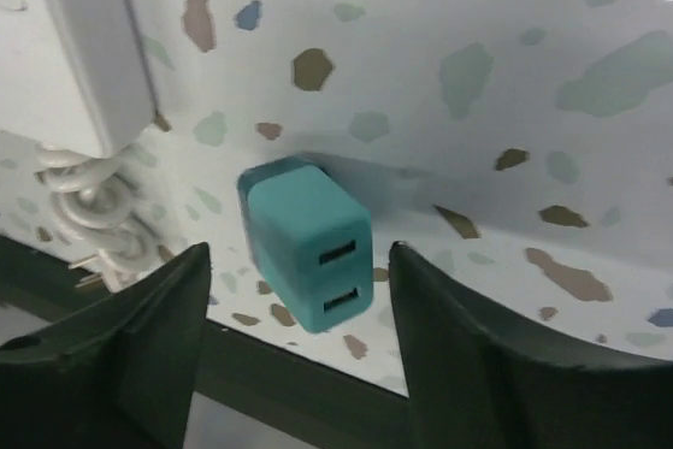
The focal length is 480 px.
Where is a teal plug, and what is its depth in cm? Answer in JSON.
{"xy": [308, 230], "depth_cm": 13.2}
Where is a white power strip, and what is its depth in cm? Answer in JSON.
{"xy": [30, 41], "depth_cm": 14.2}
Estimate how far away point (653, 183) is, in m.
0.123
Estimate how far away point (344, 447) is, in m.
0.325
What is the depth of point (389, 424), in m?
0.274
